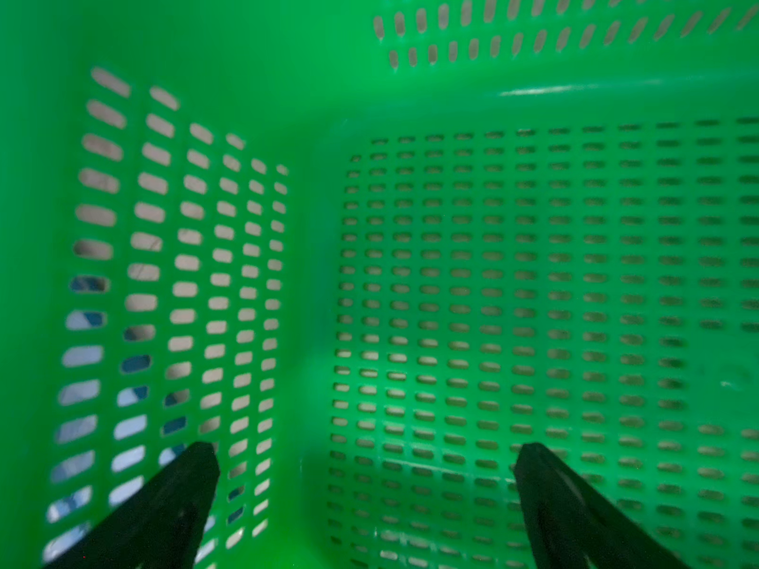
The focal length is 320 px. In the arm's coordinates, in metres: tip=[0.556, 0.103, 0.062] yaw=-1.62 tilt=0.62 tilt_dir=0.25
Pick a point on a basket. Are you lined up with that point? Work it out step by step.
Basket: at (369, 243)
Spot straight below the gripper: (398, 400)
Offset right in the picture ≈ -0.015 m
Offset up in the picture ≈ 0.080 m
Picture right, in the arm's axes = (cos(yaw), sin(yaw)) = (cos(-1.62), sin(-1.62)) = (-0.049, -0.999)
Picture up, in the arm's axes = (-sin(yaw), cos(yaw)) = (0.999, -0.049)
Move = offset right × picture right + offset up × picture up = -0.015 × (-0.049, -0.999) + 0.080 × (0.999, -0.049) = (0.081, 0.011) m
Target = tip + move = (0.556, 0.103) + (0.081, 0.011) = (0.637, 0.114) m
Length of the move = √(0.081² + 0.011²) = 0.082 m
Lined up (within 0.02 m)? 0.082 ≥ 0.02, so no
